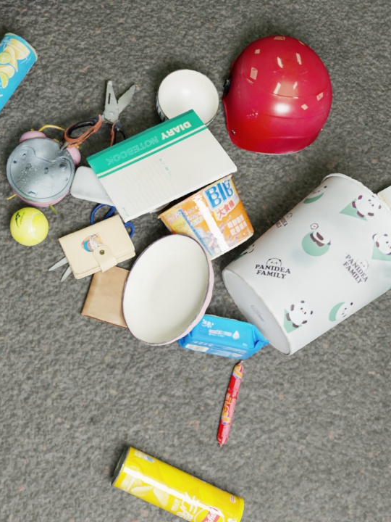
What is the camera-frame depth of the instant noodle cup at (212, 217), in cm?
116.1
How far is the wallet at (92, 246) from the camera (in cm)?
115.9
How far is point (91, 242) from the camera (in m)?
1.175
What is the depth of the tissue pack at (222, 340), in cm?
114.5
